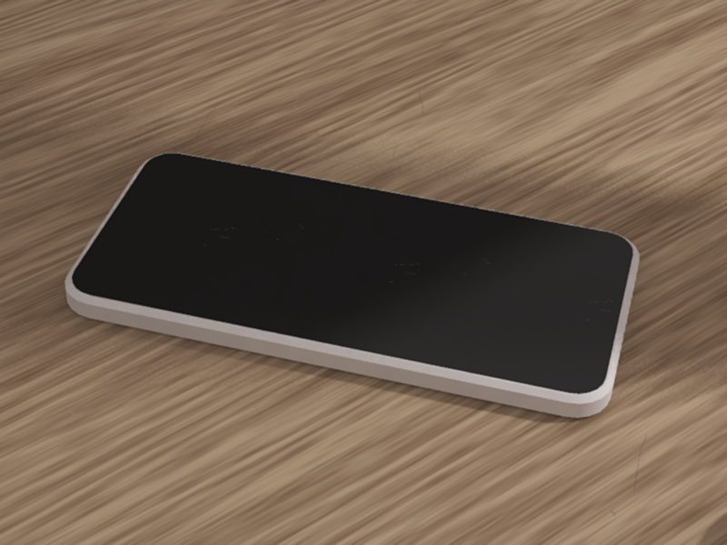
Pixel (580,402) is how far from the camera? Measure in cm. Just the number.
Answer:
38.6
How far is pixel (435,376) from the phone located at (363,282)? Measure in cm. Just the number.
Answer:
4.0
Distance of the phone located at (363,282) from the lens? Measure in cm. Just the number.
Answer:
41.9
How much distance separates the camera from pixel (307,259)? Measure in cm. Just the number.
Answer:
42.6
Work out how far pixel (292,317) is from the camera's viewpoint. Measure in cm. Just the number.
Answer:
40.6
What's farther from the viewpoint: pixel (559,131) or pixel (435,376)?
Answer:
pixel (559,131)
